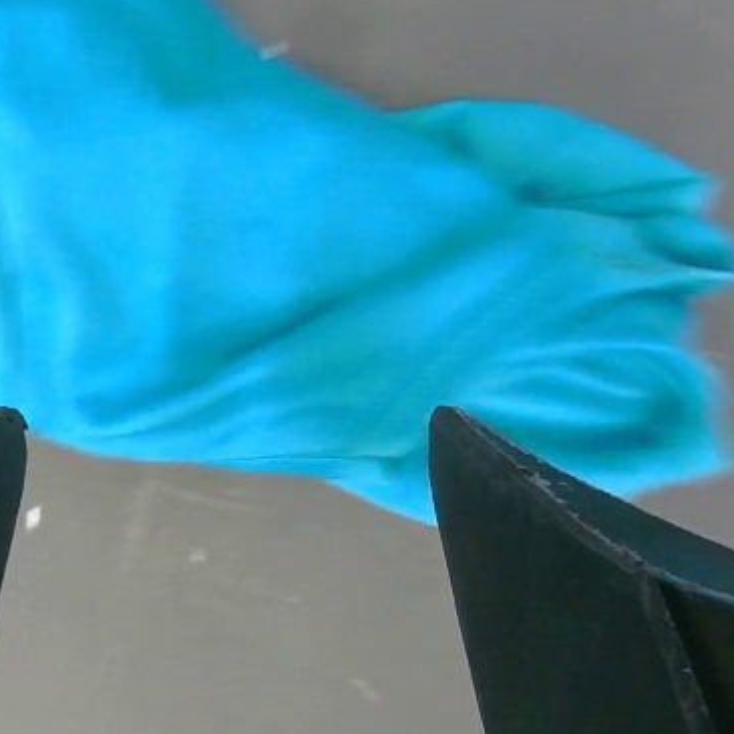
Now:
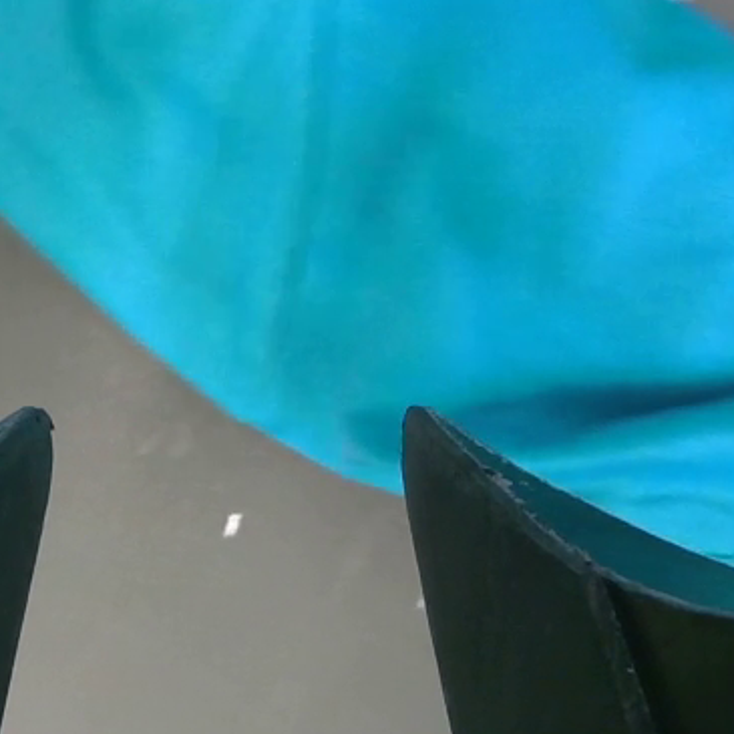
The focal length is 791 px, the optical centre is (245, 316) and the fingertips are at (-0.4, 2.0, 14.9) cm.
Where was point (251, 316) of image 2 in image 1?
out of view
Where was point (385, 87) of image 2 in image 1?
[25, 151]
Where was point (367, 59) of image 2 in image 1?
[9, 134]
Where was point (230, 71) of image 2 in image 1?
out of view
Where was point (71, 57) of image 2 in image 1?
out of view
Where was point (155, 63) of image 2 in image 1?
out of view
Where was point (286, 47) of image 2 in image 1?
out of view
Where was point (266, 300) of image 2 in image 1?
out of view
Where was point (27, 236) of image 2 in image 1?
out of view
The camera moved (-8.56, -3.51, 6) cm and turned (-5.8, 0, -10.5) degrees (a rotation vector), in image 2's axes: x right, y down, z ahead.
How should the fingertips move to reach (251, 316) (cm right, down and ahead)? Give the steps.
In image 1: out of view, so can't triangulate
Depth ≈ 20.5 cm
Right of the camera = (x - centre x) * depth / focal length = (251 - 245) * 20.5 / 791 = 0.2 cm
Down from the camera = (y - centre y) * depth / focal length = (316 - 316) * 20.5 / 791 = 0.0 cm
Offset = (right, down, depth) - fingertips = (0.2, 0.0, 20.5) - (-0.4, 2.0, 14.9) = (0.6, -2.0, 5.6) cm
Is that point where the fingertips would close? no
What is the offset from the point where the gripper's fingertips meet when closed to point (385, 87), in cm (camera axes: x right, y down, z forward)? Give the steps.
In image 1: (25, 151)
Lens distortion: small
Without the rotation = (25, 151) rotated by (5.8, 0, 10.5) degrees = (61, 27)
Shift in x = 61 - 385 = -324 px
Pixels from centre = 61 - 245 = -184 px
Depth = (focal length * move right - pixels from centre * move ahead) / shift = (791 * (-8.56) - (-184) * 6) / (-324) = (-6770.96 - (-1104)) / (-324) = -5666.96 / (-324) = 17.5 cm
Right of the camera = (x - centre x) * depth / focal length = (385 - 245) * 17.5 / 791 = 3.1 cm
Down from the camera = (y - centre y) * depth / focal length = (87 - 316) * 17.5 / 791 = -5.1 cm
Offset = (right, down, depth) - fingertips = (3.1, -5.1, 17.5) - (-0.4, 2.0, 14.9) = (3.5, -7.1, 2.6) cm
Is that point where the fingertips would close? no
